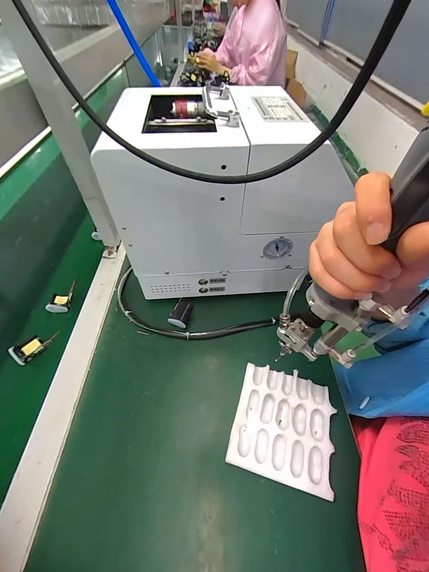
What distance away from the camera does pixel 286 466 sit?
0.30 metres

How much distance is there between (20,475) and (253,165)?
0.48 metres

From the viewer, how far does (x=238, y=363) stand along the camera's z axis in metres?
0.39

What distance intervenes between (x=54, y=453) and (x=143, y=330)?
20.1cm

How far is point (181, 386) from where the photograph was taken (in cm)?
37.1

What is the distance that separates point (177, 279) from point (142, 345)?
5.12 inches

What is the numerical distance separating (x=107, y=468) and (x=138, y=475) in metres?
0.04

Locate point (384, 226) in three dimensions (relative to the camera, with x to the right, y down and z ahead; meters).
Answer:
(0.099, -0.035, 0.139)

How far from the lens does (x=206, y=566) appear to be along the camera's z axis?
0.26 metres

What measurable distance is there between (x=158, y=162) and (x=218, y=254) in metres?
0.21

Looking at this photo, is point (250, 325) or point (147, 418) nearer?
point (147, 418)

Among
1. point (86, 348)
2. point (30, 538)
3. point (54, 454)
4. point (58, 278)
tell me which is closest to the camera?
point (30, 538)

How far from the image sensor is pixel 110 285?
1.625 feet

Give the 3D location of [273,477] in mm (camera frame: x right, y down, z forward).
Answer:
(73, 238, 295)

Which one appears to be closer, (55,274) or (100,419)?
(100,419)

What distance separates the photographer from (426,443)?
21.4 centimetres

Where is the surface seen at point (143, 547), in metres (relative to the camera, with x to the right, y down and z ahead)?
(-0.080, 0.295, 0.268)

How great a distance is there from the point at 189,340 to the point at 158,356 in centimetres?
5.8

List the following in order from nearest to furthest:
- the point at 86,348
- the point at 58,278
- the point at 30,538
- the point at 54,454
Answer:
the point at 30,538 < the point at 54,454 < the point at 86,348 < the point at 58,278

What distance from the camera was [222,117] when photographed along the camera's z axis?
273 millimetres

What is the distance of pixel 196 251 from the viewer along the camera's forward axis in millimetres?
364

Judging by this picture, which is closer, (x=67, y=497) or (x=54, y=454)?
(x=67, y=497)

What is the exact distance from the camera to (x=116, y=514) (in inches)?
11.14
